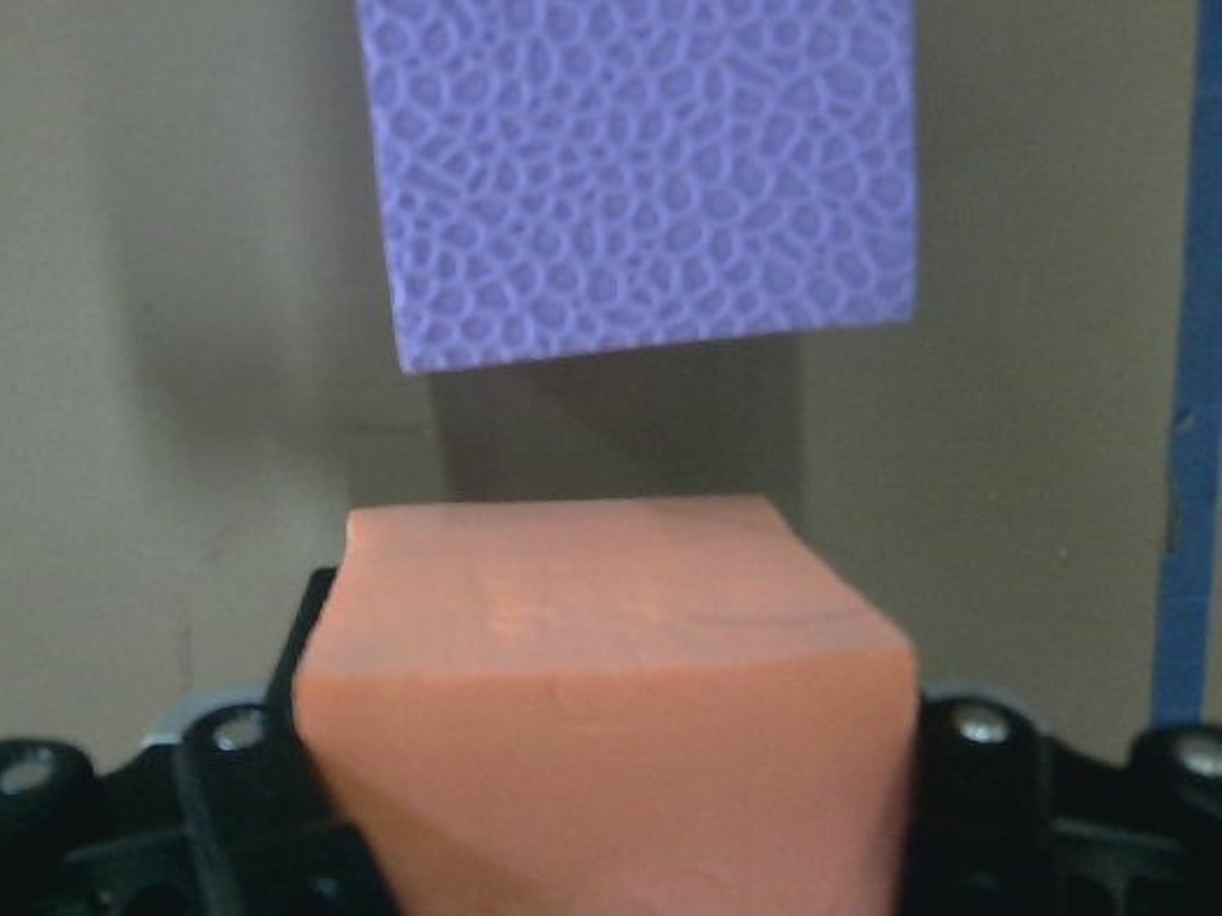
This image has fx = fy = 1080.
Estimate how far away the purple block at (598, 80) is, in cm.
11.1
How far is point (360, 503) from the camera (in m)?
0.174
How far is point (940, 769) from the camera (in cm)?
10.2
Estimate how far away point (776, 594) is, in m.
0.122
